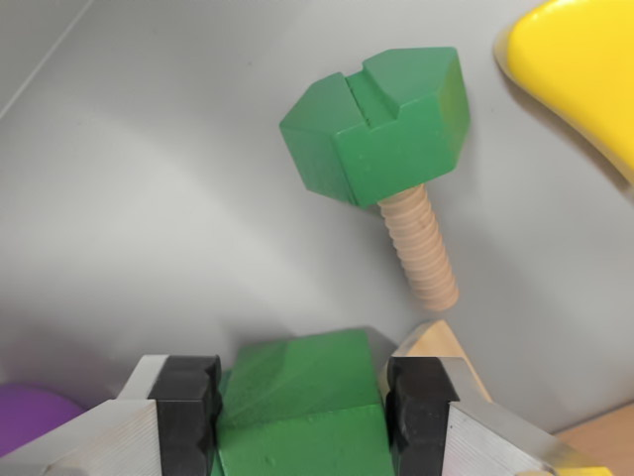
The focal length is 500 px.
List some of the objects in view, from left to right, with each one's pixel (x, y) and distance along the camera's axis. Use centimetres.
- purple round object: [27, 413], 11.9 cm
- natural wooden block: [436, 338], 12.7 cm
- yellow toy piece: [576, 58], 9.3 cm

